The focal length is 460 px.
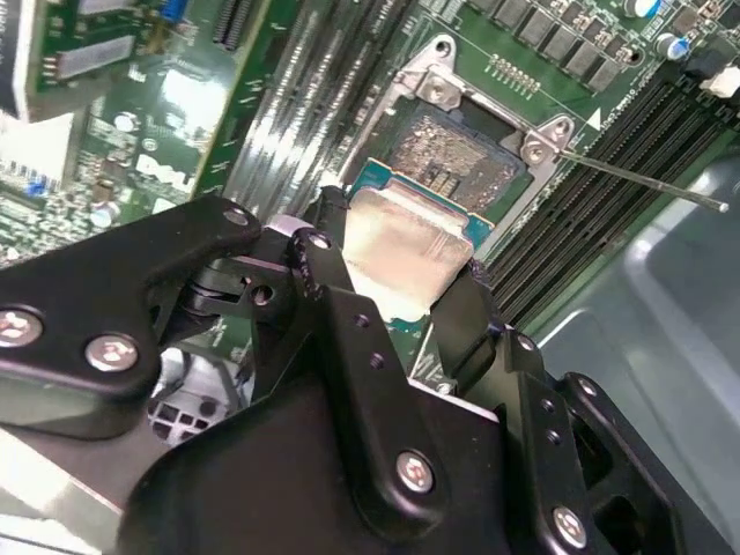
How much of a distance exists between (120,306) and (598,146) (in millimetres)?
179

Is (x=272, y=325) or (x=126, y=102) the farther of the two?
(x=126, y=102)

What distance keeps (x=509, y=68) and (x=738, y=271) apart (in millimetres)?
109

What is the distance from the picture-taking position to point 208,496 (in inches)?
2.09

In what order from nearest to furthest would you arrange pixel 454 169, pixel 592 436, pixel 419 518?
pixel 419 518 < pixel 592 436 < pixel 454 169

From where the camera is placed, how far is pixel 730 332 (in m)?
0.155

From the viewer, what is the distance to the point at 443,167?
182 mm

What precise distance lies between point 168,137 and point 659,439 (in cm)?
21.6

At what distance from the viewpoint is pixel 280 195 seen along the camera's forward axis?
19.4 centimetres

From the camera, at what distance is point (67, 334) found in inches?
2.31

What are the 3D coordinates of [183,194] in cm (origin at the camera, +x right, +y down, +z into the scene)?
(-8.0, -3.5, 19.8)

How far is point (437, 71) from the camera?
0.163 m

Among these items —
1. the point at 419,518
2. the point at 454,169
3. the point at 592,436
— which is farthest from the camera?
the point at 454,169

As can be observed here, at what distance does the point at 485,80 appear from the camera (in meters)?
0.168

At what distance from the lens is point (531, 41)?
0.506ft

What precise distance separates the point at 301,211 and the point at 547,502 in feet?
0.507

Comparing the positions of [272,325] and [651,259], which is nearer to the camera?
[272,325]

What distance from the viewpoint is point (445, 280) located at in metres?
0.150

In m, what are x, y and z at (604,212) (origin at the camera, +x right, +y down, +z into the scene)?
(0.101, -0.027, 0.194)

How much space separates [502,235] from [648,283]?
6.3 cm

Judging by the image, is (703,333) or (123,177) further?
(123,177)

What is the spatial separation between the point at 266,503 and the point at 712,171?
212 millimetres

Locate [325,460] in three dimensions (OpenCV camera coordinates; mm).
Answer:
(-6, 26, 65)
